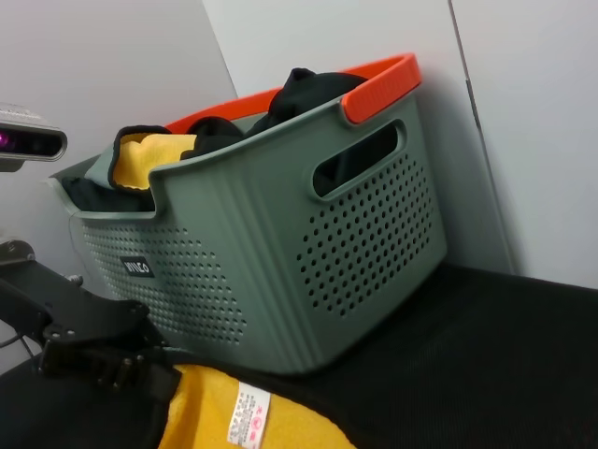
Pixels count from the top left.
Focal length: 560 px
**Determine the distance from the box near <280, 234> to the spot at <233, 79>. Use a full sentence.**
The vector from the box near <280, 234> to the spot at <233, 79> has a length of 45.8 centimeters.

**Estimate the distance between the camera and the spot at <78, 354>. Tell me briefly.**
The spot at <78, 354> sits 37.2 centimeters from the camera.

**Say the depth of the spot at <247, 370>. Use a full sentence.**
Along the camera's viewing axis, the spot at <247, 370> is 47.2 centimeters out.

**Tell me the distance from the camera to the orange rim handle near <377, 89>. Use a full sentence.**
The orange rim handle near <377, 89> lies at roughly 45.4 centimeters from the camera.

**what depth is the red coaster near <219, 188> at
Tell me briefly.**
There isn't a red coaster in this view.

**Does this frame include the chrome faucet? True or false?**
False

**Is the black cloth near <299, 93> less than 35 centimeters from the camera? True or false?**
False

